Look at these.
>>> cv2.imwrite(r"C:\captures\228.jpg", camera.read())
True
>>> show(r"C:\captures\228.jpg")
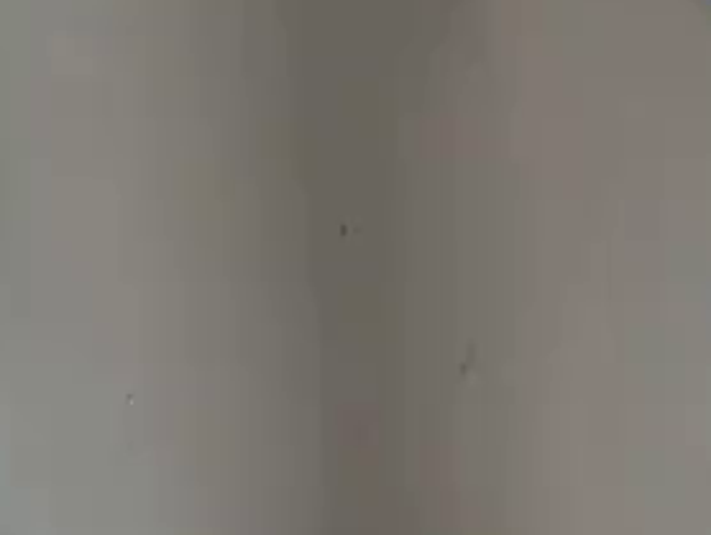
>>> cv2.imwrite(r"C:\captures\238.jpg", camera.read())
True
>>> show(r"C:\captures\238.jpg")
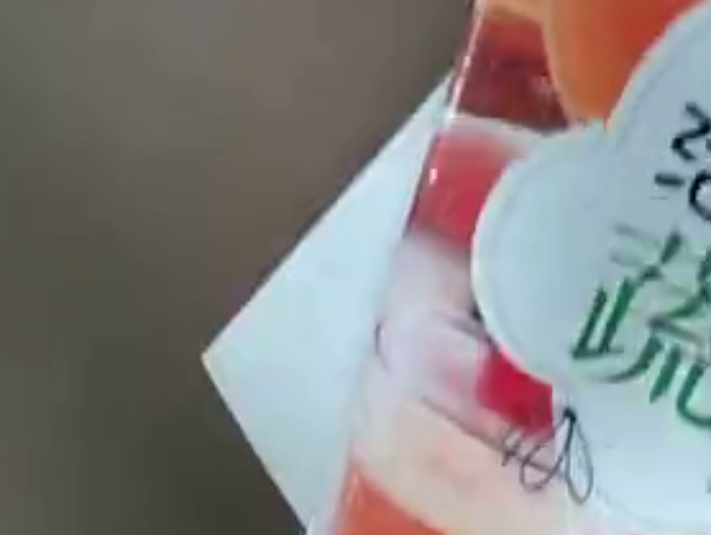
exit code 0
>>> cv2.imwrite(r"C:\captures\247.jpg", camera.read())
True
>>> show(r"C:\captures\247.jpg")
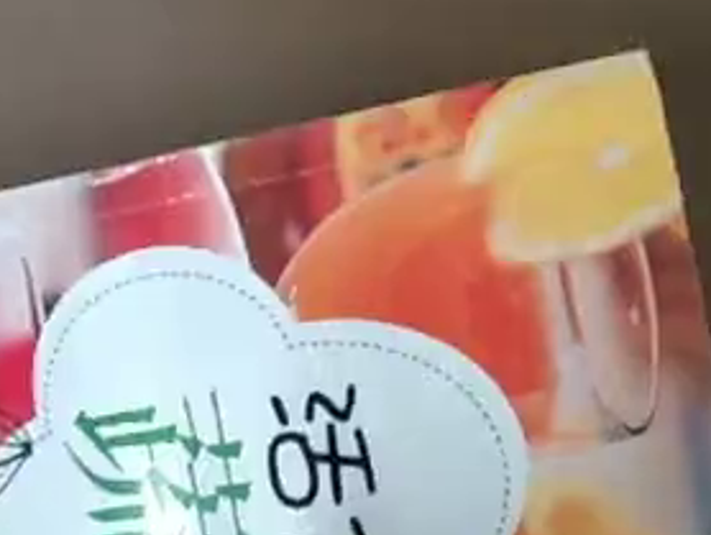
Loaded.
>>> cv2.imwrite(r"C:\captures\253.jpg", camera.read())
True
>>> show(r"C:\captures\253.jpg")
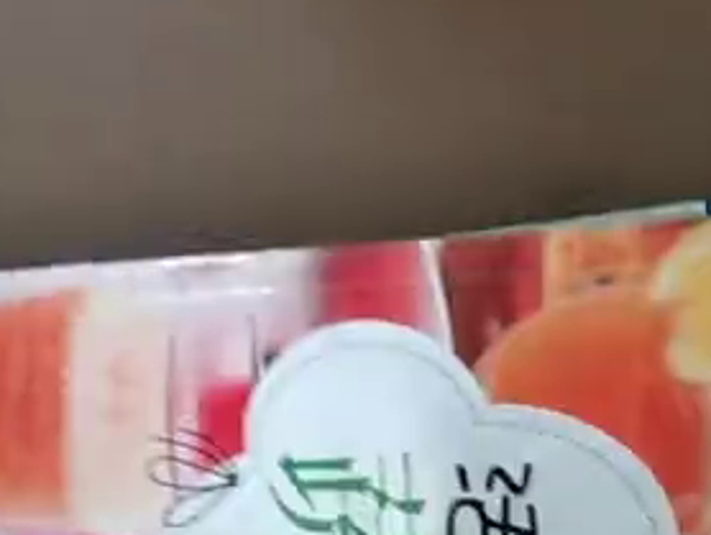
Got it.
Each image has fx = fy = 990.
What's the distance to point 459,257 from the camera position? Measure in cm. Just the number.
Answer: 19.8
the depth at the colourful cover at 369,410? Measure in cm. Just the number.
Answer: 19.6
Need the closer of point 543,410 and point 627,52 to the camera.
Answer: point 543,410
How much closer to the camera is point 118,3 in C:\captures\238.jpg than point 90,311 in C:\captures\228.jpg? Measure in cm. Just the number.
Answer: 25.3
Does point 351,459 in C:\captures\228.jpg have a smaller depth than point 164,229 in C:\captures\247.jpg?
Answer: No.
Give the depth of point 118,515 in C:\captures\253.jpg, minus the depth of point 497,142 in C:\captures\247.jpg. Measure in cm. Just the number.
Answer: 4.9
